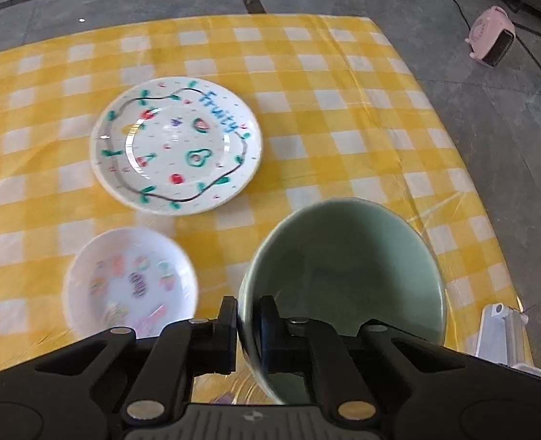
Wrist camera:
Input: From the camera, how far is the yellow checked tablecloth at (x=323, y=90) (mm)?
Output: The yellow checked tablecloth at (x=323, y=90) sits about 373 mm away.
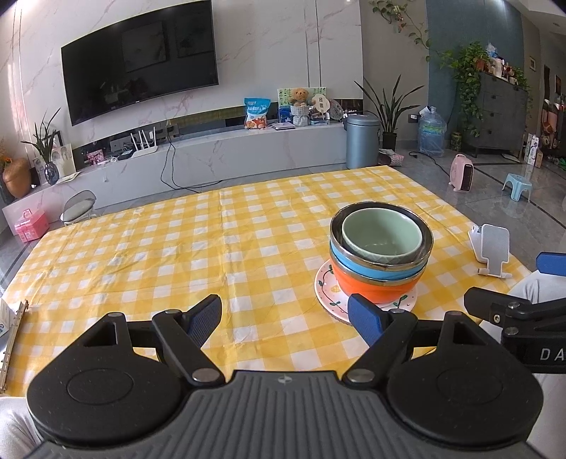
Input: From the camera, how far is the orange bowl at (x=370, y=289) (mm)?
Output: The orange bowl at (x=370, y=289) sits about 278 mm away.
